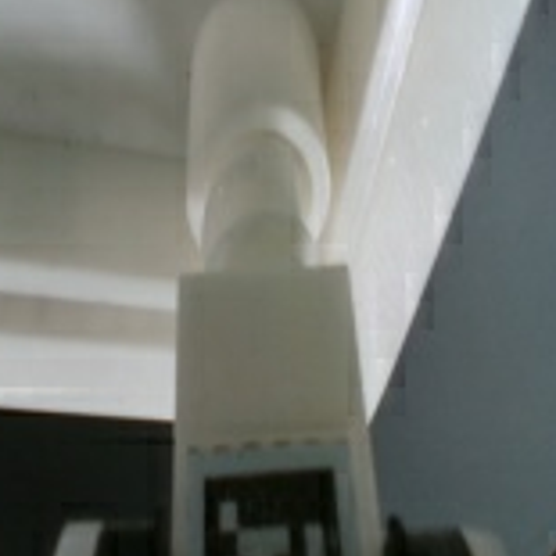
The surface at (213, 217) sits 9.2 cm from the camera.
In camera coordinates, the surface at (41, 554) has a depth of 24.9 cm.
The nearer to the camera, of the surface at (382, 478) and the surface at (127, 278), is the surface at (127, 278).
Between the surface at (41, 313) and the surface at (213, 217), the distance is 6.8 cm.
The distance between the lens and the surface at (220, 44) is 11.9 cm.
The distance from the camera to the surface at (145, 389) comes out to 14.6 cm.
